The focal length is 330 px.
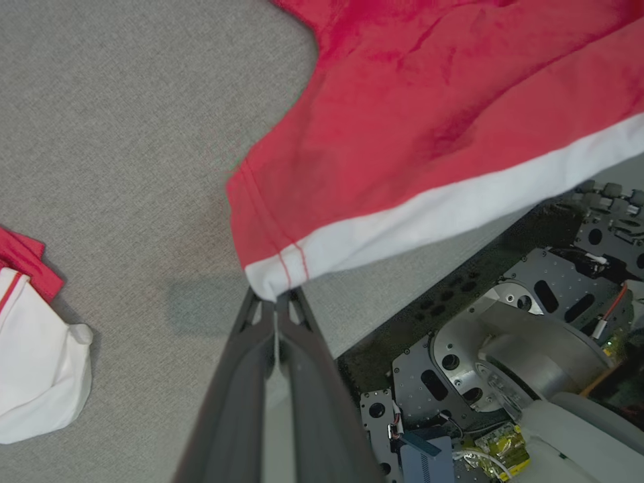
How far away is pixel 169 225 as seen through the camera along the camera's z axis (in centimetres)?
22.4

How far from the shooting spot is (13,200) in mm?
201

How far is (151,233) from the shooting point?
0.223m

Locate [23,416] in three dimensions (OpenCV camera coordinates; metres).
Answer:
(-0.213, 0.127, 0.212)

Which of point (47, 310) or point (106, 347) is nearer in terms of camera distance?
point (47, 310)

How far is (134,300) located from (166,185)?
0.283ft

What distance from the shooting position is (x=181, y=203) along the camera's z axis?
224 millimetres

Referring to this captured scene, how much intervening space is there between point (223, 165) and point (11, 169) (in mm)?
145

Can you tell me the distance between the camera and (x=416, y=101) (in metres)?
0.220

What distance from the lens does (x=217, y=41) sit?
21.6cm

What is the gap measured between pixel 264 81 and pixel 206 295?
0.158m

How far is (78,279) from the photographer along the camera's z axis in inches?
8.55

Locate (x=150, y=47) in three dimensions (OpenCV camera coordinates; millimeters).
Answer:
(-115, -131, 209)

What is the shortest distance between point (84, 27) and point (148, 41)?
0.045 meters

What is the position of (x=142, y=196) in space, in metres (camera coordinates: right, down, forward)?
(-0.124, -0.031, 0.218)

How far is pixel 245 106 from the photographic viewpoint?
0.737 feet

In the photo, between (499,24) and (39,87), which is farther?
(499,24)

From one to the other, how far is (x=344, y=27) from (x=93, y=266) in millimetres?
239

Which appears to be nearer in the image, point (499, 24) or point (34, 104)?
point (34, 104)

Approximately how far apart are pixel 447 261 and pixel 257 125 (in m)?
0.179

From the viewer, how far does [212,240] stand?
0.764ft
